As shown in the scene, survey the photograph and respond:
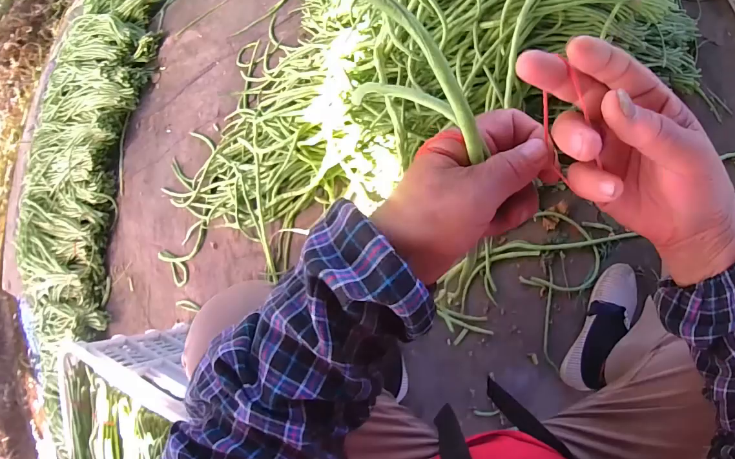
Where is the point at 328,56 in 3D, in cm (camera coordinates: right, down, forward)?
(-8.0, -29.7, 64.3)

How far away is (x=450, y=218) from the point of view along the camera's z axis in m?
0.178

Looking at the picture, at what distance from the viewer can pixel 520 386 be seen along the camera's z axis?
2.055ft

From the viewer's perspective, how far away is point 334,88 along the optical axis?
2.076 ft

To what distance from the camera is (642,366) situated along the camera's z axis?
0.979ft

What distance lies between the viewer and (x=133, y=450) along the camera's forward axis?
1.413 feet

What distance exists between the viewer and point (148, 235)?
0.840 metres

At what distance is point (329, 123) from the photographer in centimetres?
64.1

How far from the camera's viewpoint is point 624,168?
181 mm

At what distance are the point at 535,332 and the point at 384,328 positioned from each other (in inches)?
20.71

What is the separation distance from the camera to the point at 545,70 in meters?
0.159

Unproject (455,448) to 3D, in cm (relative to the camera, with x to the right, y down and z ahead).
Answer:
(8.2, 22.5, 35.9)

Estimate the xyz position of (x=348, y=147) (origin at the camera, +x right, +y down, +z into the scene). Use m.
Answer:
(-0.035, -0.135, 0.650)

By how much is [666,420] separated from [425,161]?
12.87 inches

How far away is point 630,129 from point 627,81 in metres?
0.034
